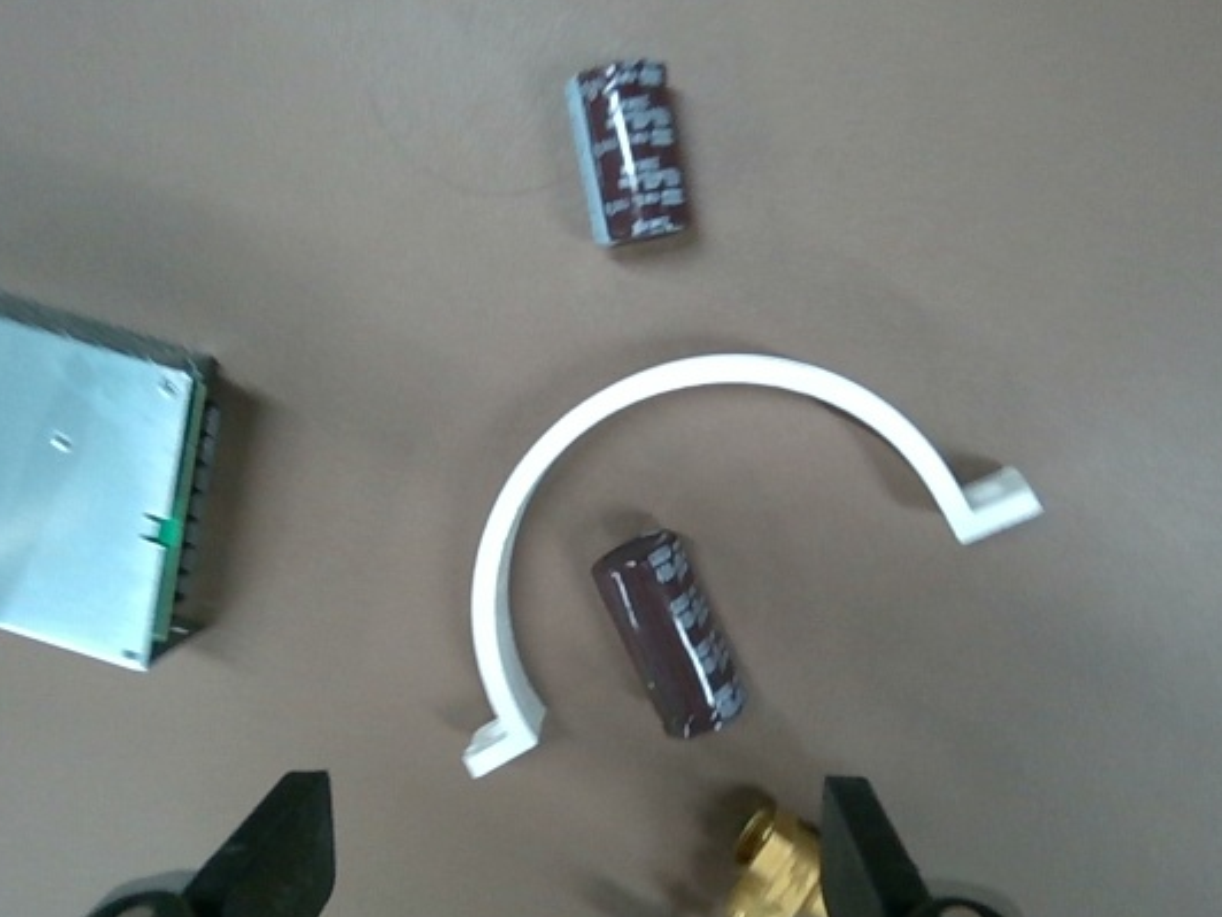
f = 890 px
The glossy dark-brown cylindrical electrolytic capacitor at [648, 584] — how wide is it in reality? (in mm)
27 mm.

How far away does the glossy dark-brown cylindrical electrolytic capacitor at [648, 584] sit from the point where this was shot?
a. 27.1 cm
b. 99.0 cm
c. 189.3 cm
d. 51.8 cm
a

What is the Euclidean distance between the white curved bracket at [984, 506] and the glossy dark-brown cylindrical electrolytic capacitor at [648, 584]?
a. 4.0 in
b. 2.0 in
a

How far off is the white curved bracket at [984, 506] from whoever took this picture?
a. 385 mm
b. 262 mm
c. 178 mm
b

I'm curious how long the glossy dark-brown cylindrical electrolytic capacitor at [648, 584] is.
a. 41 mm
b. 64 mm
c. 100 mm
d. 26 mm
b

